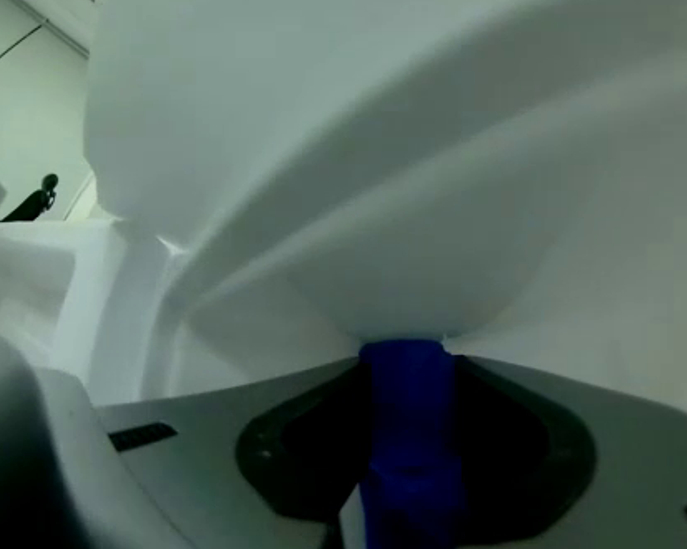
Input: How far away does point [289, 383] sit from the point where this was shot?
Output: about 0.082 metres
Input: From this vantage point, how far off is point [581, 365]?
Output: about 0.095 metres
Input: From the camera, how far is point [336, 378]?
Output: about 0.087 metres
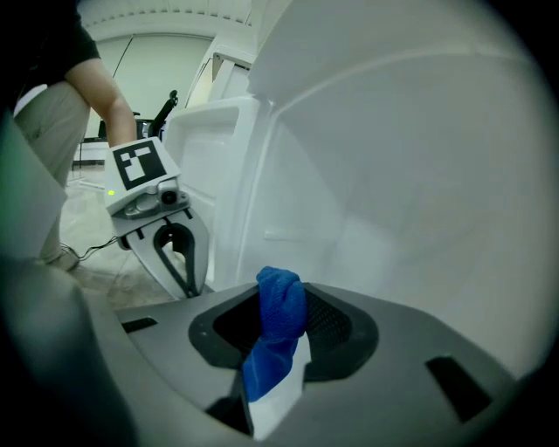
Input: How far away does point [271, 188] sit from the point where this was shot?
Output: about 0.161 metres
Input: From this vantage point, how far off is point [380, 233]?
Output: about 0.168 metres
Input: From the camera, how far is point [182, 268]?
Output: about 0.315 metres
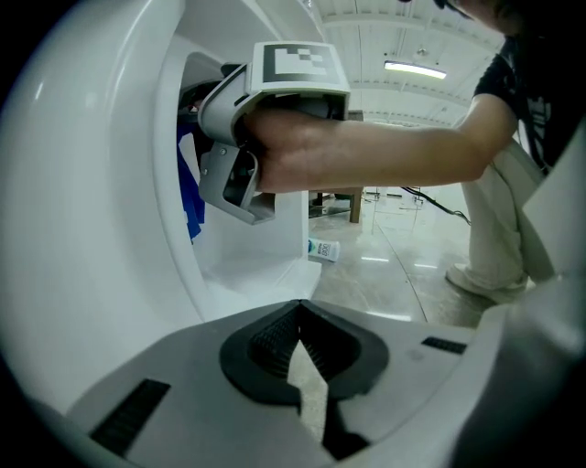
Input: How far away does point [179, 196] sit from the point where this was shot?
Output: about 0.078 metres
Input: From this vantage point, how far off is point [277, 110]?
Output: about 0.101 metres
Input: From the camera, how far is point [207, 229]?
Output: about 0.265 metres
